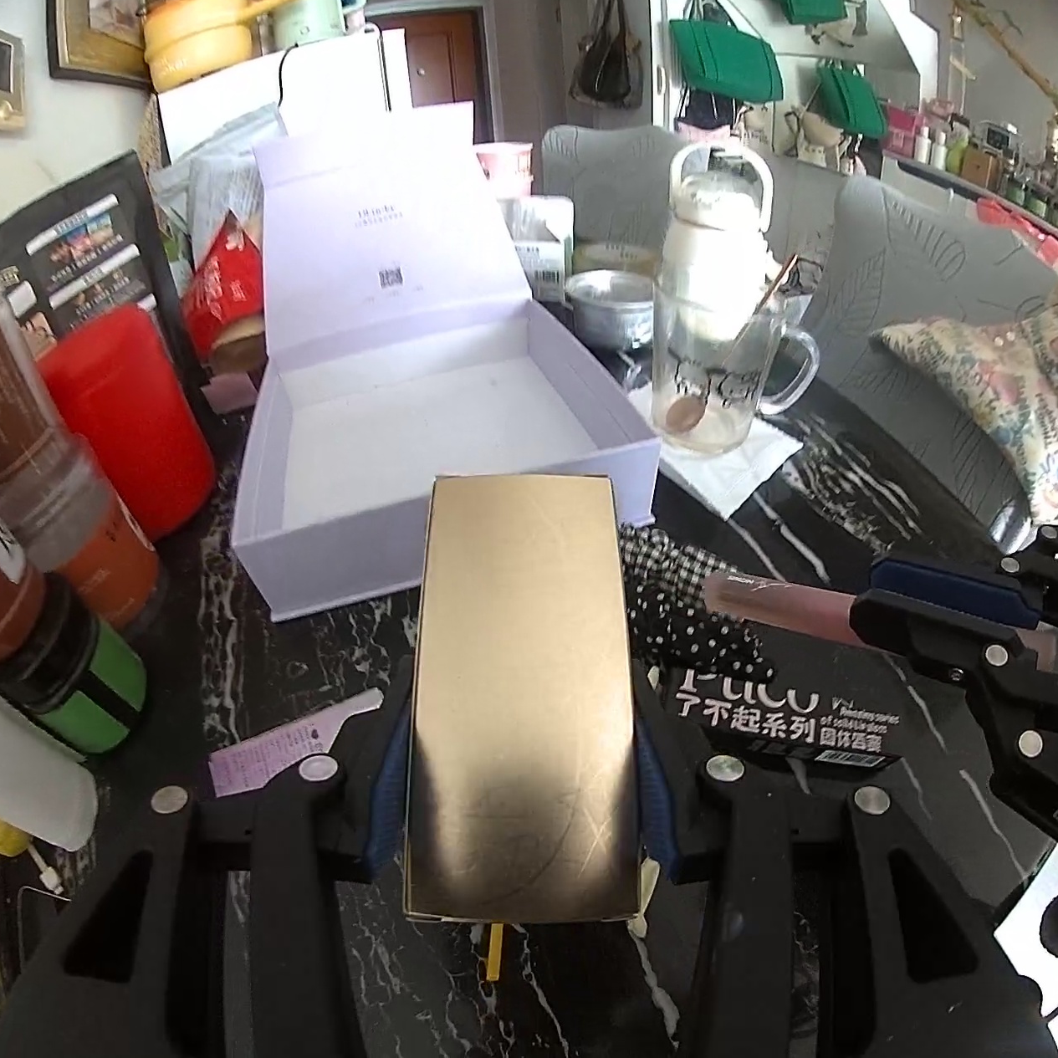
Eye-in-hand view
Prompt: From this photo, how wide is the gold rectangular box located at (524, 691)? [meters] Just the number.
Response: 0.043

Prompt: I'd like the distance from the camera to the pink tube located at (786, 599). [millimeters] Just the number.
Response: 146

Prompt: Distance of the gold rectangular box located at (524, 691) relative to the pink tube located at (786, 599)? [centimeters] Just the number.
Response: 9.7

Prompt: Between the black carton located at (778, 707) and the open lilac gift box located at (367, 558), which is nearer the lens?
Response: black carton

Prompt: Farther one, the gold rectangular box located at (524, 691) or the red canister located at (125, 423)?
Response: red canister

